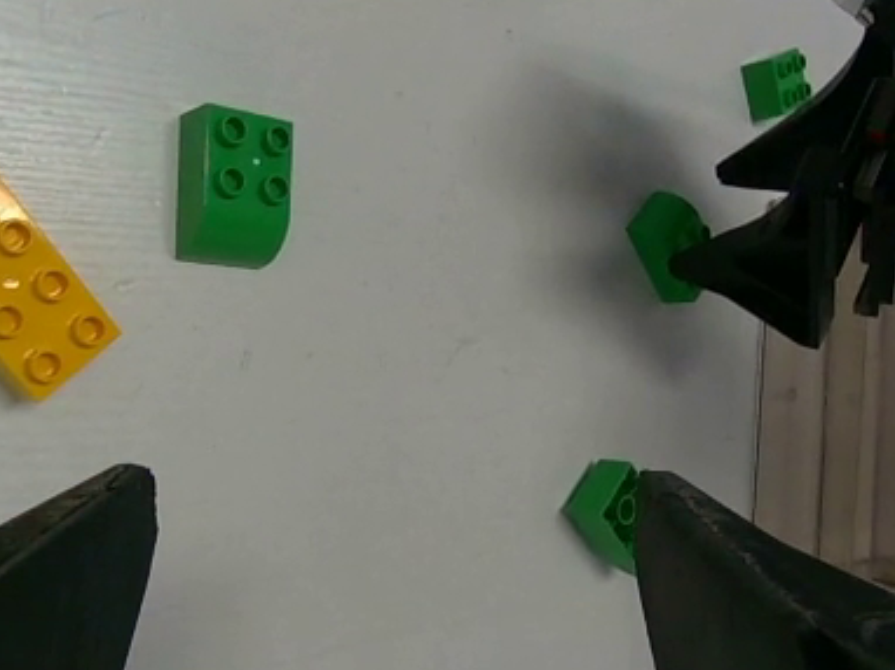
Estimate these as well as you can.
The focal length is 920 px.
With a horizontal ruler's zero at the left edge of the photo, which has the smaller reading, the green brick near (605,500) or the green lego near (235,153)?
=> The green lego.
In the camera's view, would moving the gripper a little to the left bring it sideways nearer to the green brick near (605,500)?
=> No.
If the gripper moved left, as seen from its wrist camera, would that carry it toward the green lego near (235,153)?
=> Yes.
